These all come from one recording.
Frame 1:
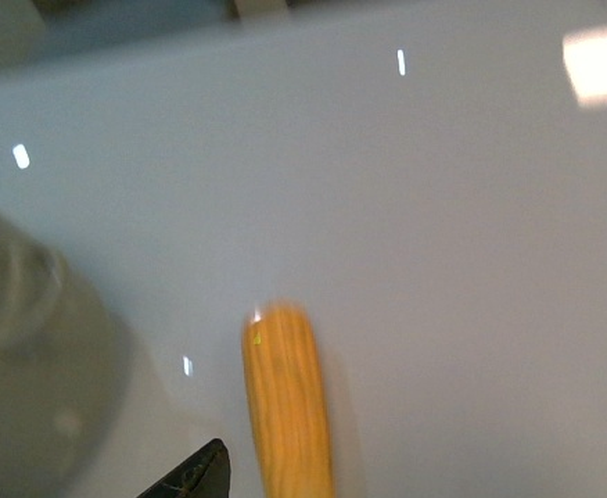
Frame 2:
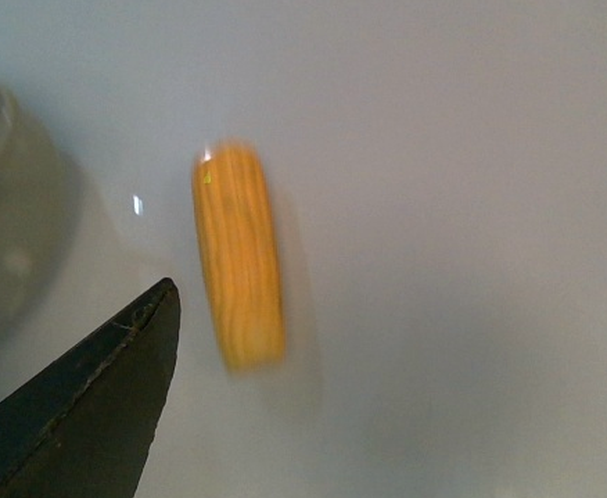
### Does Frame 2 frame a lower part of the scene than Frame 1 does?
yes

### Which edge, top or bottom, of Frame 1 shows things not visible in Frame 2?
top

